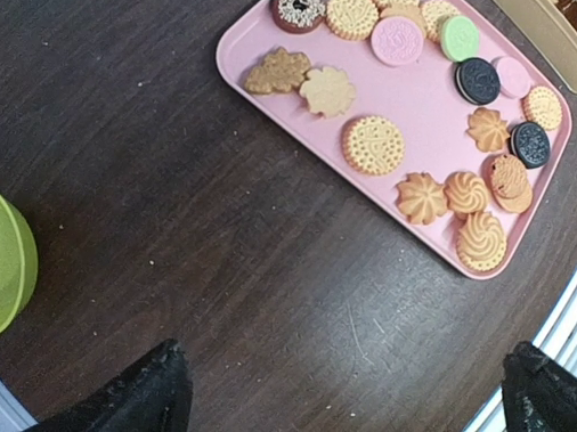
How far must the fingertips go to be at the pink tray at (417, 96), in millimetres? 268 mm
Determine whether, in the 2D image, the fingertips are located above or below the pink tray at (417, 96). Below
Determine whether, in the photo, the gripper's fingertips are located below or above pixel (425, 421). Above
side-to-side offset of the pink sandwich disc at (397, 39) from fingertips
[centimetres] Right by 4.3 cm
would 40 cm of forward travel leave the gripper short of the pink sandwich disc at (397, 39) No
